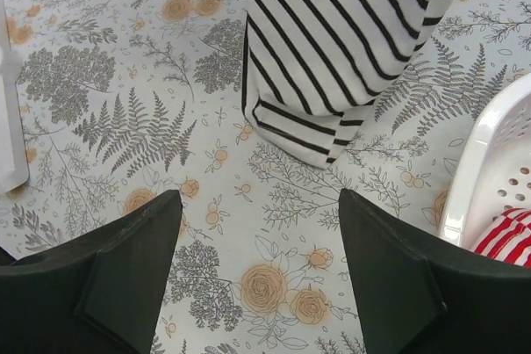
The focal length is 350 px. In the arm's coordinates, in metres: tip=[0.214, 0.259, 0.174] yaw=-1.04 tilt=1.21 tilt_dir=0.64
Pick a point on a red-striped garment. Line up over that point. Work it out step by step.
Red-striped garment: at (513, 240)
Where the gripper would land: (315, 233)
Gap right in the picture ≈ 0.135 m
Gap up in the picture ≈ -0.011 m
Picture right, in the arm's axes = (cos(yaw), sin(yaw)) = (cos(-1.04), sin(-1.04)) = (0.506, -0.862)
Picture up, in the arm's axes = (-sin(yaw), cos(yaw)) = (0.862, 0.506)
Move = gap right × picture right + gap up × picture up = 0.135 × (0.506, -0.862) + (-0.011) × (0.862, 0.506) = (0.059, -0.122) m
New position = tip + move = (0.214, 0.259) + (0.059, -0.122) = (0.273, 0.137) m
Distance to move = √(0.059² + (-0.122)²) = 0.136 m
Lined up already (within 0.02 m)? 0.136 ≥ 0.02, so no
